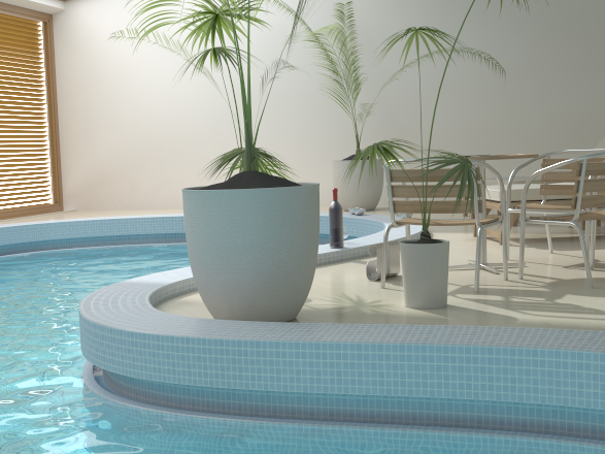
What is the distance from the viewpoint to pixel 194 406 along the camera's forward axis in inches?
150

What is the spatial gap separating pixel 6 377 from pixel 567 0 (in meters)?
9.46

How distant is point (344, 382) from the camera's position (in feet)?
11.5

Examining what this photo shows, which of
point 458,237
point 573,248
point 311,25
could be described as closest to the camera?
point 573,248

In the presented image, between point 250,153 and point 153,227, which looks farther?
point 153,227

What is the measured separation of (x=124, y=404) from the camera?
153 inches

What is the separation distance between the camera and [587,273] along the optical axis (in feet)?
16.6

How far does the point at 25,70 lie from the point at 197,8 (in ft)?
9.08

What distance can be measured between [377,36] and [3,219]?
18.7 ft

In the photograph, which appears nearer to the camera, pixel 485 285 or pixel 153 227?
pixel 485 285

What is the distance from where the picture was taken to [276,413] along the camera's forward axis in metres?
3.68

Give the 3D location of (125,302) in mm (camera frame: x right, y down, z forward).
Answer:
(-889, 380, 4531)

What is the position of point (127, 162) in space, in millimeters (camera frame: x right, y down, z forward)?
(-2634, -969, 13596)

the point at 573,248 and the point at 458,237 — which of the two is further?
the point at 458,237

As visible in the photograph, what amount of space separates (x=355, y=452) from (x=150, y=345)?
101cm

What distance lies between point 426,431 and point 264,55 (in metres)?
10.0

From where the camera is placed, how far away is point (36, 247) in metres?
10.5

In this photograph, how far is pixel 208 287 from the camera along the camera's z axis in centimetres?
421

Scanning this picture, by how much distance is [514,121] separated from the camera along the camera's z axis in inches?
476

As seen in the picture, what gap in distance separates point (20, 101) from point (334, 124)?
4.65 meters

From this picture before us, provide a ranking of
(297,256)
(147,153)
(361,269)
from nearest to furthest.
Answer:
(297,256)
(361,269)
(147,153)

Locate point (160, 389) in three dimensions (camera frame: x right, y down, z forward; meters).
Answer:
(-0.61, 0.70, 3.89)

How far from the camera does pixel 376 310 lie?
459 cm
